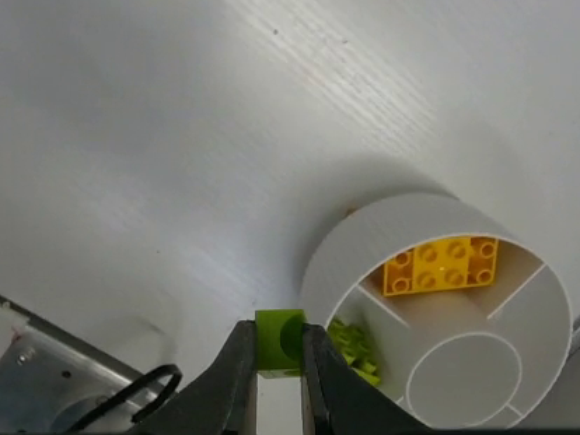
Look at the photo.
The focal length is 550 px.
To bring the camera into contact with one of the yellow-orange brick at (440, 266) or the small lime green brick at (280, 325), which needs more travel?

the yellow-orange brick

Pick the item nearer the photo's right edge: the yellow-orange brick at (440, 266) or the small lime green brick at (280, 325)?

the yellow-orange brick

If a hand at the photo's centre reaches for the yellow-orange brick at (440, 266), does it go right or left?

right

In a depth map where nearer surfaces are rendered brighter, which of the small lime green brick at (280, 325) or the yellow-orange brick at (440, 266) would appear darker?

the yellow-orange brick

